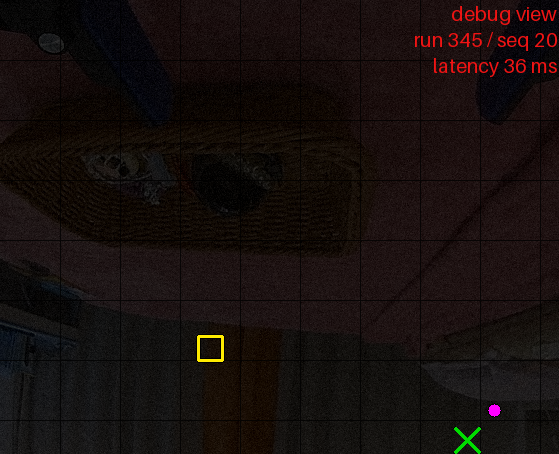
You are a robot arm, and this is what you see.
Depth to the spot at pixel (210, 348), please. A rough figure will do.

approx. 2.0 m

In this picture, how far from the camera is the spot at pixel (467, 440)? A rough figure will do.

approx. 1.7 m

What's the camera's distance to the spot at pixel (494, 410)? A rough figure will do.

approx. 1.7 m

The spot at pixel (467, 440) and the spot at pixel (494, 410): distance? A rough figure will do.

approx. 0.2 m

